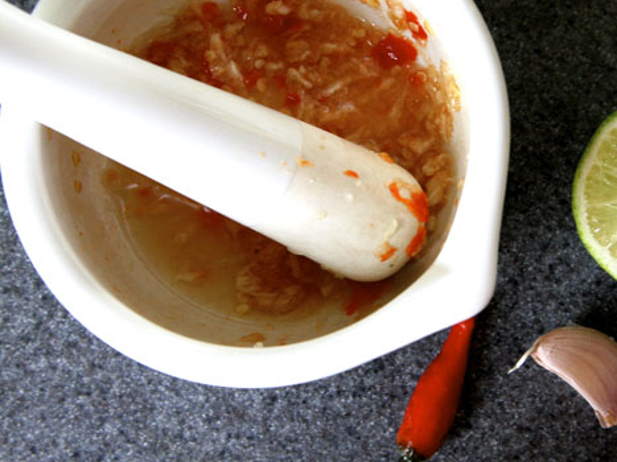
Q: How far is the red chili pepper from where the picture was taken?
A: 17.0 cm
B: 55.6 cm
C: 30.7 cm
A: C
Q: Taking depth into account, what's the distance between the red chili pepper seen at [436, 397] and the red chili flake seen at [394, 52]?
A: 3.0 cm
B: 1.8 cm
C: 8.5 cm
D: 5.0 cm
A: C
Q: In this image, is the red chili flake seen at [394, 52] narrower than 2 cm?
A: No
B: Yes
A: B
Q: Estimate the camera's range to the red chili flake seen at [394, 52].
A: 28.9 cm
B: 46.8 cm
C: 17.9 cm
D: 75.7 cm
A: A
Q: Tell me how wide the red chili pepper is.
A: 1.1 cm
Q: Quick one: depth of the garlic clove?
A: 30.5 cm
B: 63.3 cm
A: A
